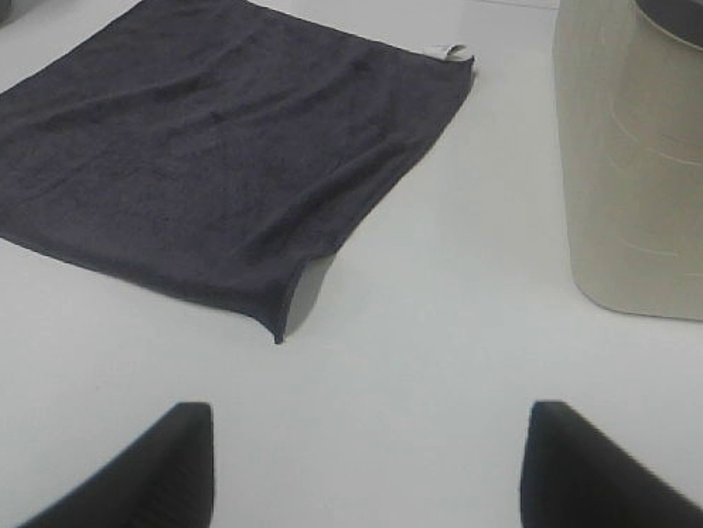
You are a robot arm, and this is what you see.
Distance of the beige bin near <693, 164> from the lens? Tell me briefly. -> Close to 13.0 inches.
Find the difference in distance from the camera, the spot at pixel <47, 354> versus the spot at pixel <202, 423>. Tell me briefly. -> 12.4 inches.
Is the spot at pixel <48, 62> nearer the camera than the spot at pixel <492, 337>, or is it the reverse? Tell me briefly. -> It looks like the spot at pixel <492, 337> is nearer.
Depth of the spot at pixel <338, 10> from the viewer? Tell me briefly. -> Close to 26.3 inches.
